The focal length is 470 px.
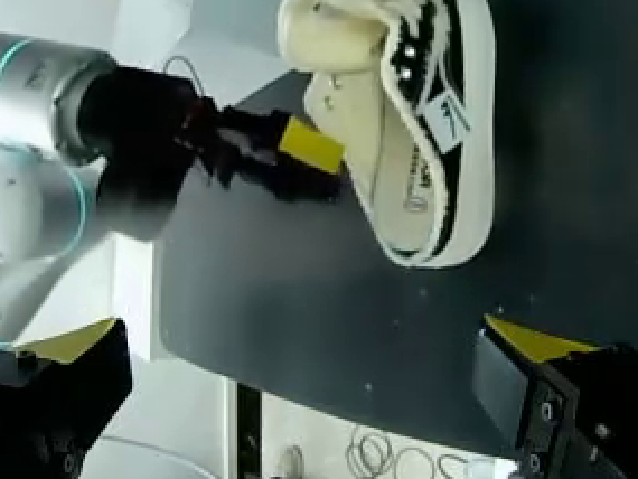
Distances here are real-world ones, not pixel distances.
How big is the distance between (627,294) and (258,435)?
1867 mm

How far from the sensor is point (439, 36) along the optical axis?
0.937ft

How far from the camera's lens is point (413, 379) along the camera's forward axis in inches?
14.20

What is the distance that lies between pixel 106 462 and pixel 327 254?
1.573m

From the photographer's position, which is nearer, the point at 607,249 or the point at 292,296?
the point at 607,249

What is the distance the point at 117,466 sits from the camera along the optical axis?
1542 mm

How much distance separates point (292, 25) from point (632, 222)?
0.817 ft

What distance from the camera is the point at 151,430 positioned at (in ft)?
5.383

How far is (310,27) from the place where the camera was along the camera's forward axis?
289 mm

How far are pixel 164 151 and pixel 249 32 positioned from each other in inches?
9.69

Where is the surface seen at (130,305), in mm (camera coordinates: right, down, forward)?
(-576, 219, 1380)

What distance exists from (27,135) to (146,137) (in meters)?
0.116

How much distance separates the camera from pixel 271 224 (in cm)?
53.4

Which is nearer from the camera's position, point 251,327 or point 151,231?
point 151,231

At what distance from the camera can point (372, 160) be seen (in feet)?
1.085

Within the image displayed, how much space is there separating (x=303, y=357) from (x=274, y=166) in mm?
230

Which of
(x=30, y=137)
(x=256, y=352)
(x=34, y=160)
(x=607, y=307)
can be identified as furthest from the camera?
(x=256, y=352)

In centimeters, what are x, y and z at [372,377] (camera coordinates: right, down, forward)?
(4.6, 12.0, 39.6)

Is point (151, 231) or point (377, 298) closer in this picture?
point (151, 231)

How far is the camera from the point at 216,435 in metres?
1.811

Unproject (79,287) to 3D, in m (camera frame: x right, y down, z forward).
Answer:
(-0.829, 0.193, 1.504)

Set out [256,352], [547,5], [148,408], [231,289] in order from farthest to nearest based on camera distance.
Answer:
[148,408] → [231,289] → [256,352] → [547,5]

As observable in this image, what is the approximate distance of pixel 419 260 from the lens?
304mm
